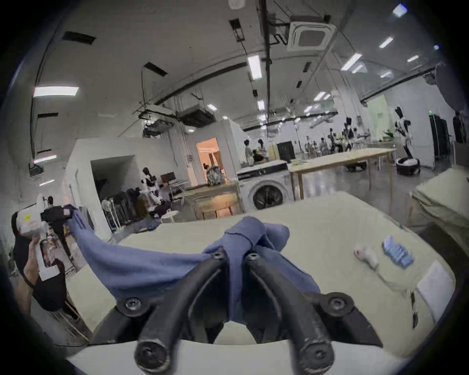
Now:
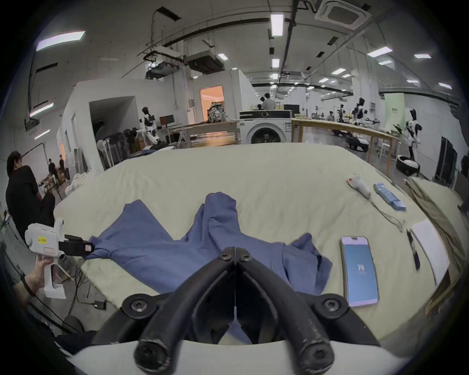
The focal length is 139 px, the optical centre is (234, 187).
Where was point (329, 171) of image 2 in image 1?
[337, 242]
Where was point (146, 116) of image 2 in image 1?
[148, 177]
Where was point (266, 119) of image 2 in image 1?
[265, 176]
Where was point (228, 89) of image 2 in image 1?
[222, 139]
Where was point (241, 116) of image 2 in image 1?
[239, 177]
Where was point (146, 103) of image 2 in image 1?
[147, 162]
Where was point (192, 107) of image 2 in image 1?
[191, 162]
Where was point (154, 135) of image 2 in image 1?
[157, 195]
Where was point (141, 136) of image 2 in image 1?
[144, 196]
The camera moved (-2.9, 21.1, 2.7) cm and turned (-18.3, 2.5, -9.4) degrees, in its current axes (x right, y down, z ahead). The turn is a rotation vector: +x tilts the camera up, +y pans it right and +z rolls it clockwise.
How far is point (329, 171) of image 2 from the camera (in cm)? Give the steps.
Same point in image 1: (337, 242)
Lens distortion: too large to triangulate
Depth: about 50.9 cm
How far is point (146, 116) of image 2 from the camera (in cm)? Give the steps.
Same point in image 1: (148, 177)
Lens distortion: too large to triangulate
Depth: about 318.0 cm
